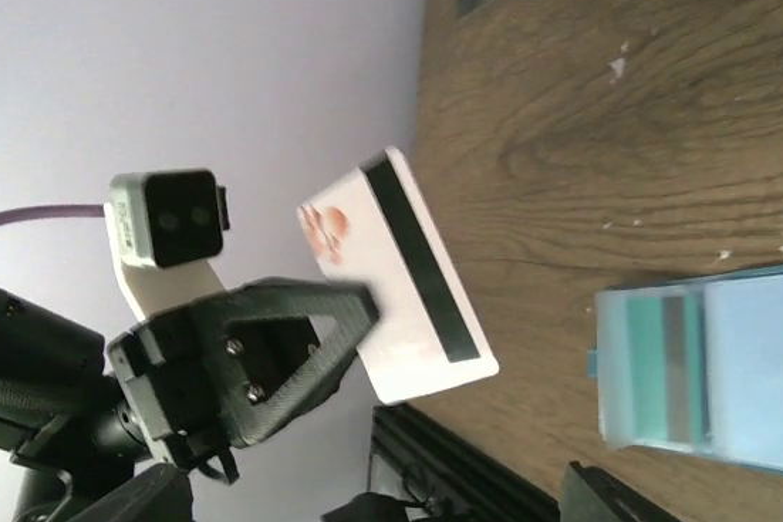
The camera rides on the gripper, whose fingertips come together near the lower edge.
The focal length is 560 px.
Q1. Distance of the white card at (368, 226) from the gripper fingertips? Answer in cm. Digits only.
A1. 12.5

